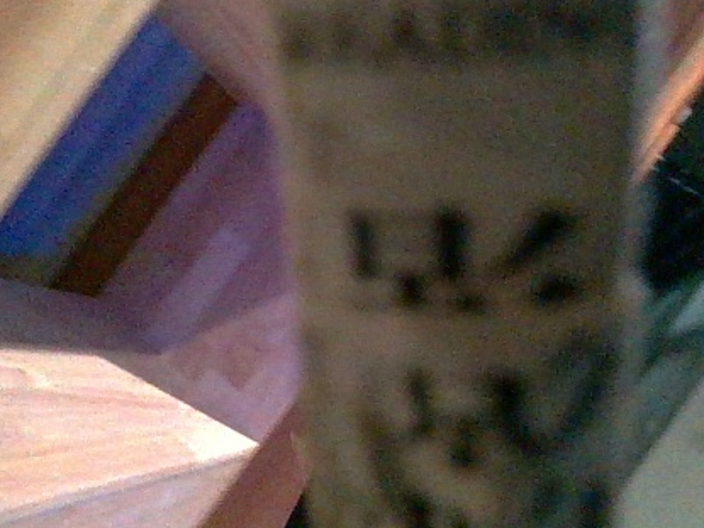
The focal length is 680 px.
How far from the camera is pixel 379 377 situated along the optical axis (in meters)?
0.07

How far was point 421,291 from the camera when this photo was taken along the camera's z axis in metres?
0.07

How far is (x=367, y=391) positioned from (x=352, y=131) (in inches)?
1.03

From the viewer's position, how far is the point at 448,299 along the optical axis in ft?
0.21

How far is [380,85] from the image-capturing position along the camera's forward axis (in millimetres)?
62

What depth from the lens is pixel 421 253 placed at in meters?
0.06

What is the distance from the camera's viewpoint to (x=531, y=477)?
0.222ft

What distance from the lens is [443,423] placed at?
0.07 metres

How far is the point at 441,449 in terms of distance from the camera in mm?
68

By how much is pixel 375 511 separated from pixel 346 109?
41 mm

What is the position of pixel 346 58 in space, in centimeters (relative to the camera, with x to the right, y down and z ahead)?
(0.0, -1.9, 6.2)

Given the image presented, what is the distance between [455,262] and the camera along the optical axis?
64mm

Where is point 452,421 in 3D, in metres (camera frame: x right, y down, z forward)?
(0.010, 0.016, 0.067)

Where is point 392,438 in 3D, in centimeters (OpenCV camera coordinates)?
(0.4, 1.8, 7.0)

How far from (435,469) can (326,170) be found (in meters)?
0.03

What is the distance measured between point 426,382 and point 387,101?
0.03 m

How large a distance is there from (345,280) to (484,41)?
2.6cm
